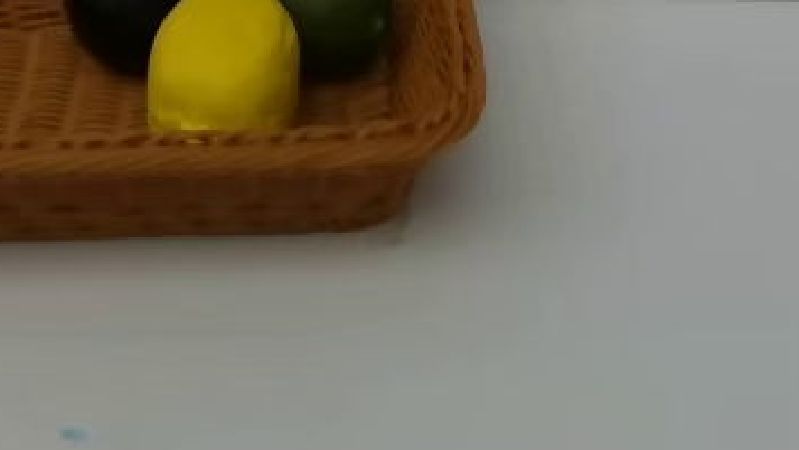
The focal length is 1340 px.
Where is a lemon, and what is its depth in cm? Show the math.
Position in the image: (224, 66)
Endpoints: (151, 61), (298, 61)
Apparent size = 298 - 151 = 147 px
Physical size ≈ 5.8 cm
Depth = focal length × physical size / apparent size = 1340 × 5.8 / 147 = 52.9 cm
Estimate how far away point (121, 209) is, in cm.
51.9
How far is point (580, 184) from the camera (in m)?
0.568
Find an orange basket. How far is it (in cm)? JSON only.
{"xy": [90, 191], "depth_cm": 50.5}
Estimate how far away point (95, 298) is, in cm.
52.3
